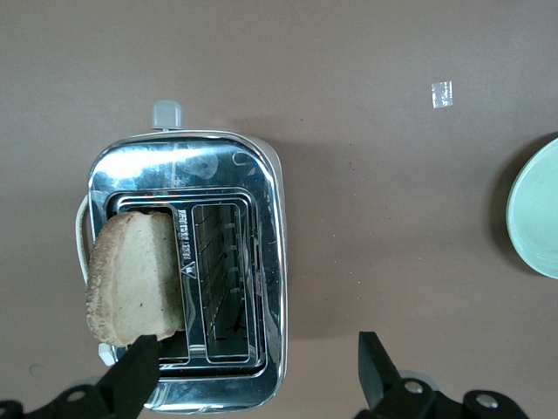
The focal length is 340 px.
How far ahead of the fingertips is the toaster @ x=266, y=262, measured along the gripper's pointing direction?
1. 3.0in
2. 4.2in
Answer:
2. 4.2in
